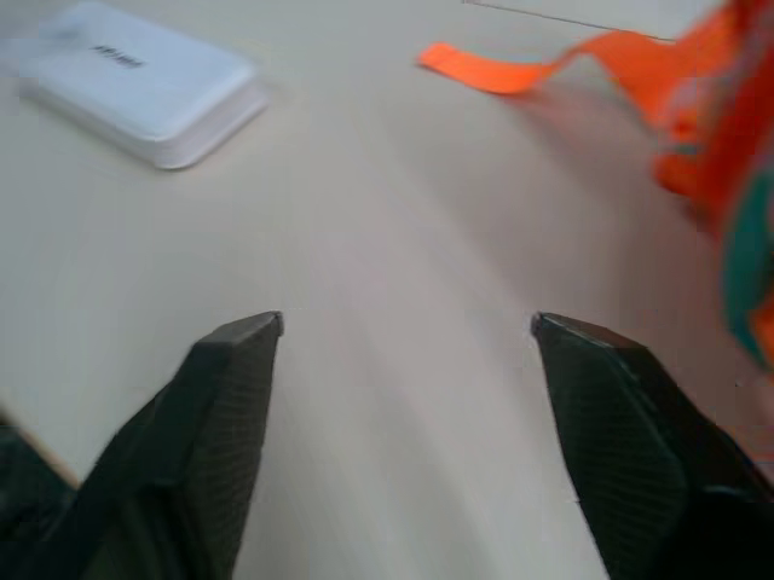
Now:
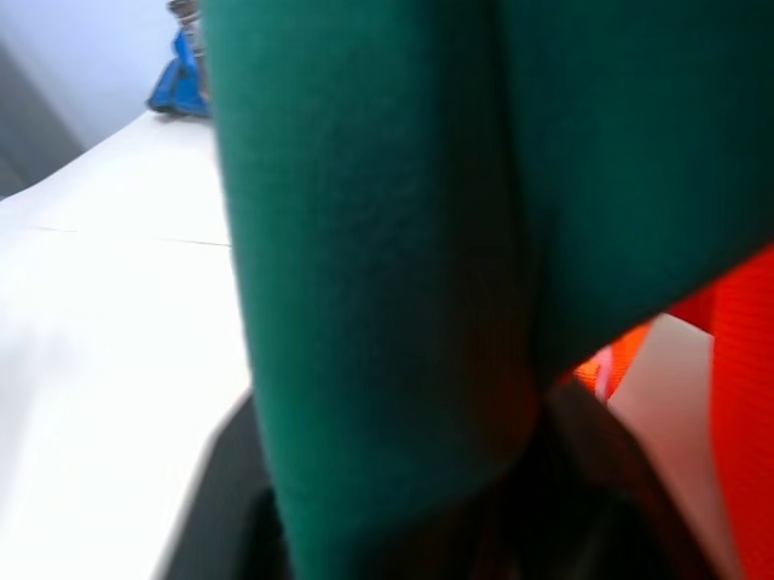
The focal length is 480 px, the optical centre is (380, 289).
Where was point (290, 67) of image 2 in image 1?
out of view
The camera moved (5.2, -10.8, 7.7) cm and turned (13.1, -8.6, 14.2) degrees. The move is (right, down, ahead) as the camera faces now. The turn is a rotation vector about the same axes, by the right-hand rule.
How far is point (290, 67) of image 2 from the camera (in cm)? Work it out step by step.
Match in image 1: out of view, so can't triangulate
Estimated depth ≈ 4.9 cm
